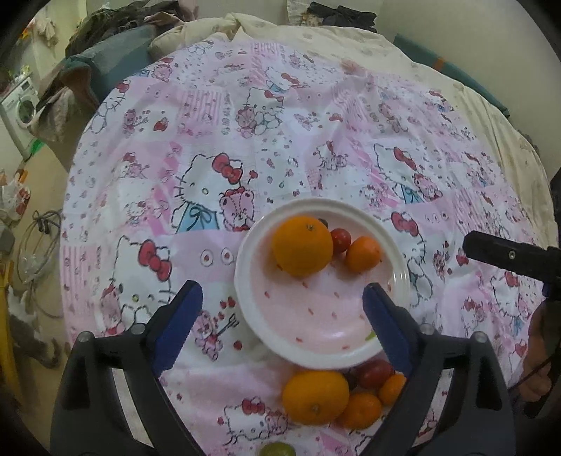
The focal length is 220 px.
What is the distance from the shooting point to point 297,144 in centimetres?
32.3

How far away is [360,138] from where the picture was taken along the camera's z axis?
0.37m

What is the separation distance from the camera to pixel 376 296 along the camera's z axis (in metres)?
0.09

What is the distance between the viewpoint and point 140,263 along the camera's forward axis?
18.8cm

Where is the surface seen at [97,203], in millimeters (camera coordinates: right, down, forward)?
(-267, -32, 227)

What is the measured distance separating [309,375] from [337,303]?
9.0 centimetres

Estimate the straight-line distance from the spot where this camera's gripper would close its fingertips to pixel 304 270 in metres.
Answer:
0.09

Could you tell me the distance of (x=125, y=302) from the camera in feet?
0.55

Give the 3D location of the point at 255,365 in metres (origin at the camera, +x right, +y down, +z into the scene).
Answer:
(-0.026, 0.137, 0.179)

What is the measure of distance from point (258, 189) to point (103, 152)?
26.4 centimetres

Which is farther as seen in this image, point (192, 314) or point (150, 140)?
point (150, 140)

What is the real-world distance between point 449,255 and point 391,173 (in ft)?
0.56

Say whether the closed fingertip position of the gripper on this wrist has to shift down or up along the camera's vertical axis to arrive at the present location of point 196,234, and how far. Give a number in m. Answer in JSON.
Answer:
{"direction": "up", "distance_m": 0.025}

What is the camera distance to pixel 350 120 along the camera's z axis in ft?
1.27

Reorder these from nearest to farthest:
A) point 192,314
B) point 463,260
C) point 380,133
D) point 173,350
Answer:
point 173,350, point 192,314, point 463,260, point 380,133

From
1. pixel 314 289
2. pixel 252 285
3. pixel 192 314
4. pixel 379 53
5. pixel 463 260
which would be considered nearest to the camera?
pixel 192 314

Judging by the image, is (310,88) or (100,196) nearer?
(100,196)

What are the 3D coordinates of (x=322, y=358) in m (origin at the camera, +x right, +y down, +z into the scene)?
(0.038, 0.126, 0.174)

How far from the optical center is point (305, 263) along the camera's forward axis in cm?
21.0

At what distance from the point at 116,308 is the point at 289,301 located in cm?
18.8

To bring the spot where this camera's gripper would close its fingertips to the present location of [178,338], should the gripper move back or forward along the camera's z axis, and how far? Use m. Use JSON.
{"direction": "back", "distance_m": 0.054}

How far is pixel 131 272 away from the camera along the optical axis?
181mm

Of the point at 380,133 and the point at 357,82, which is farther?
the point at 357,82

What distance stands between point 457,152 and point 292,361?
60.1cm

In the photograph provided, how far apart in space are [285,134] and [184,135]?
0.551ft

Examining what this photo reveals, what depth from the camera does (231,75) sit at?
15.59 inches

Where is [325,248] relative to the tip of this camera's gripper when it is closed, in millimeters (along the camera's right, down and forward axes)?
(44, -12, 82)
